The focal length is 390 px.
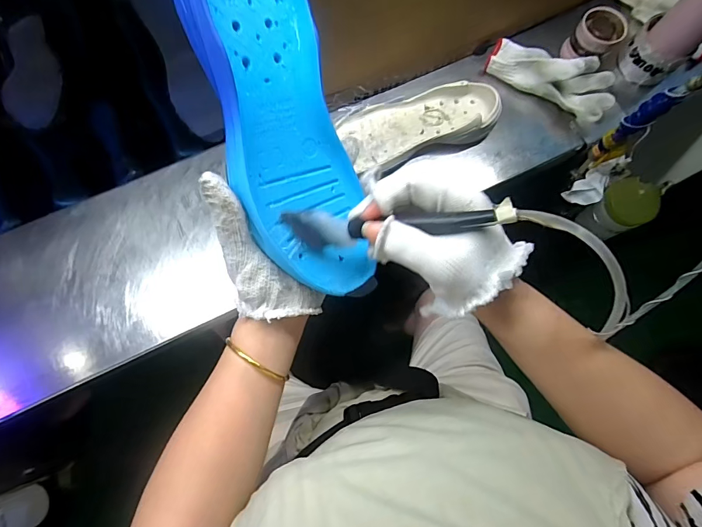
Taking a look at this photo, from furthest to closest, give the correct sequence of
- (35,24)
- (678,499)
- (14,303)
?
(35,24)
(14,303)
(678,499)

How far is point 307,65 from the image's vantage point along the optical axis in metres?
0.29

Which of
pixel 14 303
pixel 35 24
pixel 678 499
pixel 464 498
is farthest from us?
pixel 35 24

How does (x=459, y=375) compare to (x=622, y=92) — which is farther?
(x=622, y=92)

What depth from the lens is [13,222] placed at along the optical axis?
22.91 inches

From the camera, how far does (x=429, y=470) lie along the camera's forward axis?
0.728ft

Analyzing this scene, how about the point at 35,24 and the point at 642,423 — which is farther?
the point at 35,24

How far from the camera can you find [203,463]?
11.00 inches

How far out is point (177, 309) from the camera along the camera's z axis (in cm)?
52.8

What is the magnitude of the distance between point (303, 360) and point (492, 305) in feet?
2.52

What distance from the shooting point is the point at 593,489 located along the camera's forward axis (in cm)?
20.8

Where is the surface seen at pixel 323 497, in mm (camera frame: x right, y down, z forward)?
(-16, 131, 218)

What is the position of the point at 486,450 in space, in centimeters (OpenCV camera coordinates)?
(8.2, 11.2, 23.4)

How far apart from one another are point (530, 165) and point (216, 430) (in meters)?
0.55

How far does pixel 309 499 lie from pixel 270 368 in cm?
11.5

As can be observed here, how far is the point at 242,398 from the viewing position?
30.0 centimetres

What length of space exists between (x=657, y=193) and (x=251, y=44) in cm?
65.6

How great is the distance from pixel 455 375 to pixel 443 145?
13.54 inches

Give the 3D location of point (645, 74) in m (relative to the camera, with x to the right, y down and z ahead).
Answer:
(0.459, -0.294, 0.608)

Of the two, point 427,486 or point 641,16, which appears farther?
point 641,16

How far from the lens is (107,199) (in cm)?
55.8

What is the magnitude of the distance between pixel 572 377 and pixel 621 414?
0.04m

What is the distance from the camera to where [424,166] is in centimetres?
58.0
